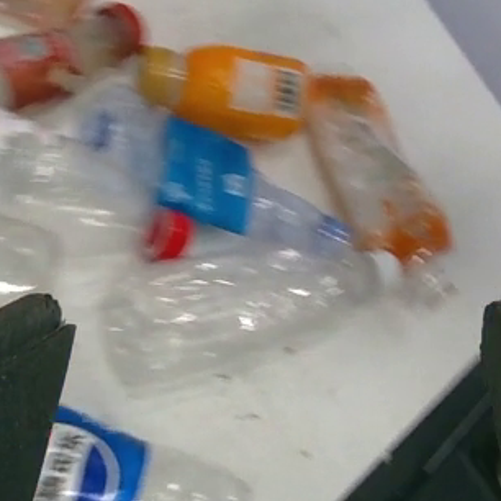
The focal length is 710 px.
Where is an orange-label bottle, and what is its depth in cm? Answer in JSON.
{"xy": [228, 87], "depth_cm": 48.6}
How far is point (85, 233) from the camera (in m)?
0.407
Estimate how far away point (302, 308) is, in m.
0.488
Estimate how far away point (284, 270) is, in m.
0.489
